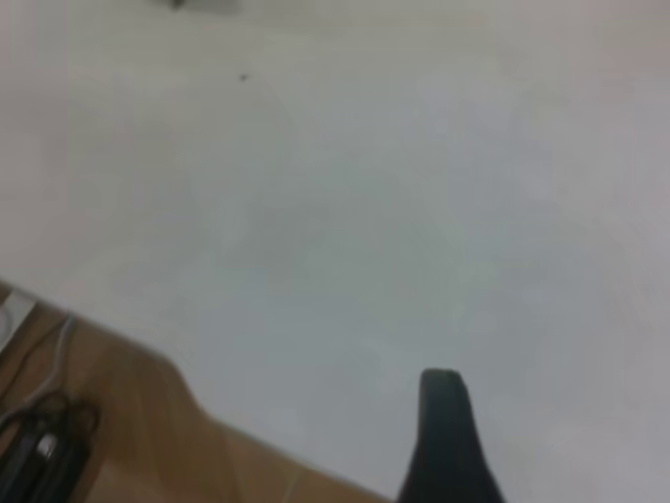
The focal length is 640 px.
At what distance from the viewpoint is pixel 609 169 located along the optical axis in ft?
1.706

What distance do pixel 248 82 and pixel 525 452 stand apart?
14.67 inches

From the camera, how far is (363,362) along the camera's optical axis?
442 millimetres

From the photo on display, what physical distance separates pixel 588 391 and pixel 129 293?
329mm

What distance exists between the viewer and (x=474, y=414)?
425 mm

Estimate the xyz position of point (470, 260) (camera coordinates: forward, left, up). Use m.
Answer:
(0.481, -0.107, -0.003)

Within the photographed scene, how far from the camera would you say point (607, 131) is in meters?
0.538

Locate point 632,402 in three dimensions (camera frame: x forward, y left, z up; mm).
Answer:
(430, -203, -98)

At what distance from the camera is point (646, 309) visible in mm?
462

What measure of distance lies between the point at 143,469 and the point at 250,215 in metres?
1.249

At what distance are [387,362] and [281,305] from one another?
87 mm

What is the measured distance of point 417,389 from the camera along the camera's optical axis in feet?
1.427

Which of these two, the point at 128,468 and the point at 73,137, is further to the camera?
the point at 128,468

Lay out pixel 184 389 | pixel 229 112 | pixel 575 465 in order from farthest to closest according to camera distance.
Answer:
pixel 229 112
pixel 184 389
pixel 575 465

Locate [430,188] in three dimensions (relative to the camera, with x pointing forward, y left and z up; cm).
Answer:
(51.1, -8.1, 5.5)

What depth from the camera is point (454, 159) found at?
1.719 ft

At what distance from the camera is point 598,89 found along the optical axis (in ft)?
1.833

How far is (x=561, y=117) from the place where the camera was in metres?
0.544

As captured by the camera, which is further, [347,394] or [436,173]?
[436,173]

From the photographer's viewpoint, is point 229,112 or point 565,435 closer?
point 565,435

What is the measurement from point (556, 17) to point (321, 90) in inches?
9.26

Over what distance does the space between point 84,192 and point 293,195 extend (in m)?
0.165

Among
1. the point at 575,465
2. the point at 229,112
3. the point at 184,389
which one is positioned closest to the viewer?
the point at 575,465
